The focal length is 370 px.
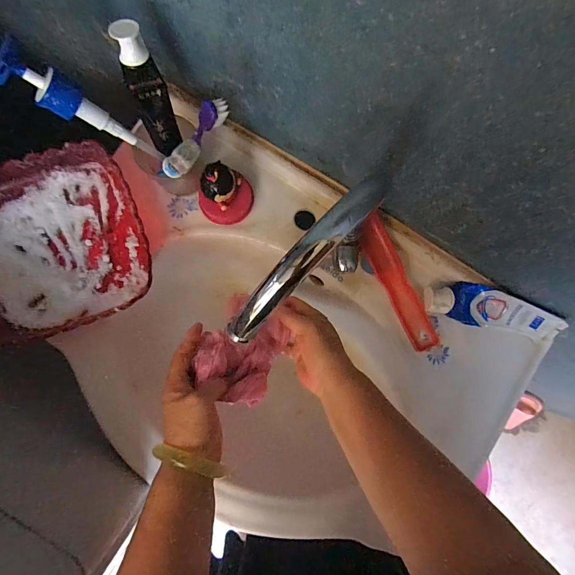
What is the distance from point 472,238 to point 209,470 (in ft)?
1.170

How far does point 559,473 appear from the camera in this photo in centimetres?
121.5

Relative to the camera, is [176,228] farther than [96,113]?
Yes

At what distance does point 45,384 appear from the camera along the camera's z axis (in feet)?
1.394

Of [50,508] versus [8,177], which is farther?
[8,177]

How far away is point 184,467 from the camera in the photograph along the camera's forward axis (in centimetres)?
34.2

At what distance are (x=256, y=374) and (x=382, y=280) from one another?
0.193 metres

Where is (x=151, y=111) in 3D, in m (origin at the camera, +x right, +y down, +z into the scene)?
(-0.141, -0.182, 0.381)

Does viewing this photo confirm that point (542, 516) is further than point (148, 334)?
Yes

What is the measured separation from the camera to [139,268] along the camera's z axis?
1.494 ft

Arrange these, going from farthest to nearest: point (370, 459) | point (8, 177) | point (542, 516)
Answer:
point (542, 516), point (8, 177), point (370, 459)

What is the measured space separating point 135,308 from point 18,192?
0.204 m

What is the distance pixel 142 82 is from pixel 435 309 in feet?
1.320

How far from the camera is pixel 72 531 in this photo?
37.2cm

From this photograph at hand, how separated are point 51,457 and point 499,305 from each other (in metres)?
0.544

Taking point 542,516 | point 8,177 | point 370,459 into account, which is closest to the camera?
point 370,459

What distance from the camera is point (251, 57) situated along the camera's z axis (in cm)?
33.6

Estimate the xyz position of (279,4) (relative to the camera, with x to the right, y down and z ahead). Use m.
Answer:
(-0.006, -0.202, 0.262)

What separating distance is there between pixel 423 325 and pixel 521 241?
0.159 meters

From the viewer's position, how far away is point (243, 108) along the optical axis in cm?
42.6

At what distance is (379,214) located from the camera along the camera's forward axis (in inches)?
16.99

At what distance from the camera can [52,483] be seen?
0.381 meters

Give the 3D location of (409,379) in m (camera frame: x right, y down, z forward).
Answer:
(0.155, 0.116, 0.466)
